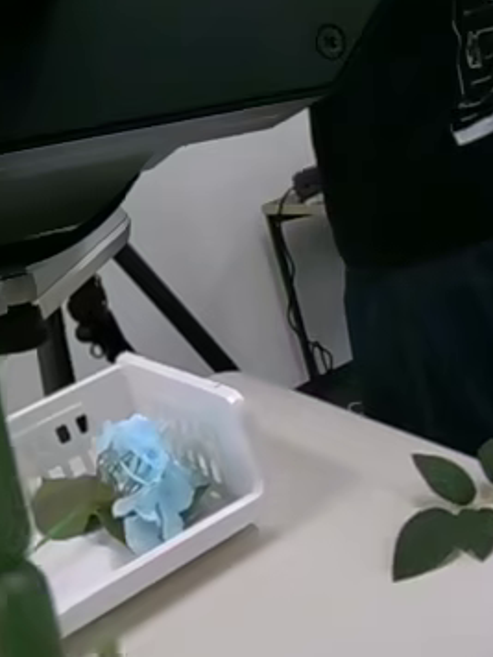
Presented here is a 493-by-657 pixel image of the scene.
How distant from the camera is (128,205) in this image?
2.229 metres

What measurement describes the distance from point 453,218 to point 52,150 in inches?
34.71

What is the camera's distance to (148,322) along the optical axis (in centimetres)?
230.0

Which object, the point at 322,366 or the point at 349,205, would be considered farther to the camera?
the point at 322,366

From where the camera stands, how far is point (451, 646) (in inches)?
17.59

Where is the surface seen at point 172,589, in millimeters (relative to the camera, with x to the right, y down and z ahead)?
(-61, 216, 577)

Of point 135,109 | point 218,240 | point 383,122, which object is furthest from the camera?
point 218,240

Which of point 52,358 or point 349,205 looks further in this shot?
point 52,358

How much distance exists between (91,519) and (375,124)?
0.563 meters

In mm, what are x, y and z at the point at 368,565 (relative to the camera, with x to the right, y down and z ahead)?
(93, 182, 544)

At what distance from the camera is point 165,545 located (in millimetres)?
571

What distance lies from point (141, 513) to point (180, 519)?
41 mm

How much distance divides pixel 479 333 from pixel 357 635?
57.4cm

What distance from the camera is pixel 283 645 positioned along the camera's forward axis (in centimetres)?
48.6

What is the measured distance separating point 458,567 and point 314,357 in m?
2.071

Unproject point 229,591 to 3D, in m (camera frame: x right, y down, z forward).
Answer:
(-0.013, 0.209, 0.557)

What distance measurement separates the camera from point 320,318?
8.404 feet

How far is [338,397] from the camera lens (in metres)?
2.488

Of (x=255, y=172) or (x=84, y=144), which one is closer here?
(x=84, y=144)

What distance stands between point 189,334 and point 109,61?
4.001 feet

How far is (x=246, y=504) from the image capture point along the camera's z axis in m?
0.600

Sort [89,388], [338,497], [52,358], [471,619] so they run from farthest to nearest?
[52,358] > [89,388] > [338,497] > [471,619]

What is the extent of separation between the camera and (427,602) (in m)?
0.490
